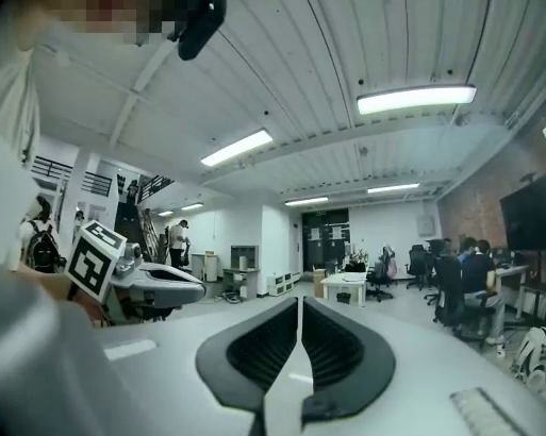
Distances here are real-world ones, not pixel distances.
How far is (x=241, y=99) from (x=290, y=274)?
4.224m

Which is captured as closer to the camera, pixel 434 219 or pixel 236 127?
pixel 236 127

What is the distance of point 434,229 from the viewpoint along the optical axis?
333.1 cm

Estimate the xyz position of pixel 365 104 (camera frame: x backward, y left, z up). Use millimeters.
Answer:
(-1108, -788, 1033)

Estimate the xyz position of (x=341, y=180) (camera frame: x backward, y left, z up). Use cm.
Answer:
(-365.1, -165.3, 94.4)

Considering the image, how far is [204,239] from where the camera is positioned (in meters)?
5.246

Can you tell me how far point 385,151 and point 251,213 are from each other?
342.5 cm

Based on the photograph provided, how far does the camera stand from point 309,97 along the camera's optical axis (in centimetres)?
152.4

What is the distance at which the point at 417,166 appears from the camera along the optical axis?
2489mm

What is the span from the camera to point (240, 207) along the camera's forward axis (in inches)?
181.64

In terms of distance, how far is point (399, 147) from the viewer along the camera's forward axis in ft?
6.817

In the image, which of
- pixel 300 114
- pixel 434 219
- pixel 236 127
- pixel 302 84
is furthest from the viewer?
pixel 434 219

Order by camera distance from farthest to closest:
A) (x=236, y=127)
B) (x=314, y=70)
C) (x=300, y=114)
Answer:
(x=236, y=127)
(x=300, y=114)
(x=314, y=70)

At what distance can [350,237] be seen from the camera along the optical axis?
15.584 feet

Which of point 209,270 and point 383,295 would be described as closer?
point 383,295

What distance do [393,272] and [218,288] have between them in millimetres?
4189

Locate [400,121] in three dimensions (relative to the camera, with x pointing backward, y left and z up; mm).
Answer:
(-1490, -1599, 1281)

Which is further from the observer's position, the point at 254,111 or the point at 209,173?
the point at 209,173

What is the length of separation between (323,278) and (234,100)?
264.4cm

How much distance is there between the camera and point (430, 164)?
7.571 feet

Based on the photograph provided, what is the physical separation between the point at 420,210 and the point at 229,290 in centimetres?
597.8

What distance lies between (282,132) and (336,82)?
3.395ft

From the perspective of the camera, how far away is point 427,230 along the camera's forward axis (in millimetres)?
3463
